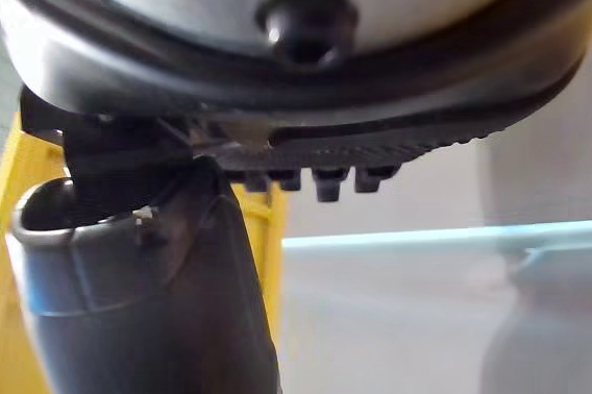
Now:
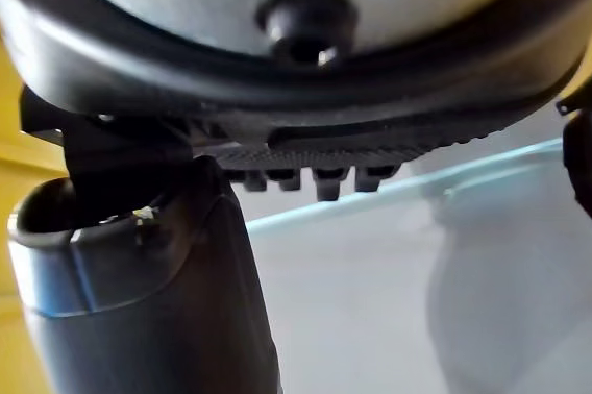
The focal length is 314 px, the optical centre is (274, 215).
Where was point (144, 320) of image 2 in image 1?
on the gripper
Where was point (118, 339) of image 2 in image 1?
on the gripper
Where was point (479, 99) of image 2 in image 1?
on the gripper
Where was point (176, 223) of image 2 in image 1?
on the gripper
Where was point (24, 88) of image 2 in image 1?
on the gripper
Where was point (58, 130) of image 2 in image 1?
on the gripper
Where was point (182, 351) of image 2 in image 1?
on the gripper
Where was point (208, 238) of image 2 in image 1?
on the gripper
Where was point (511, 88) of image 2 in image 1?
on the gripper
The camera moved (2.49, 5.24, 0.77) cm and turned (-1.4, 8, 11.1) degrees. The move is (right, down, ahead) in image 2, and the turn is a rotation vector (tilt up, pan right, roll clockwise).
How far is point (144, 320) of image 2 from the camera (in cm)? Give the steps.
In image 1: it moves with the camera, so can't triangulate
Depth ~ 6.0 cm
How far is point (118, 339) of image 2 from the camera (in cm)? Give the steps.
In image 1: it moves with the camera, so can't triangulate
Depth ~ 6.0 cm
